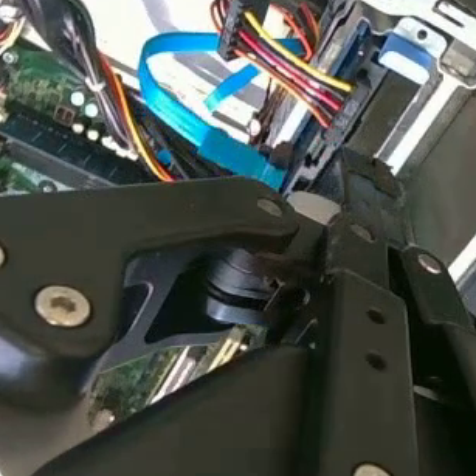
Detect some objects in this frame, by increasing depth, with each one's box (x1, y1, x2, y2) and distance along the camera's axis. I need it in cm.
- green circuit board: [0, 47, 96, 127]; 35.4 cm
- green circuit board: [90, 326, 265, 420]; 47.6 cm

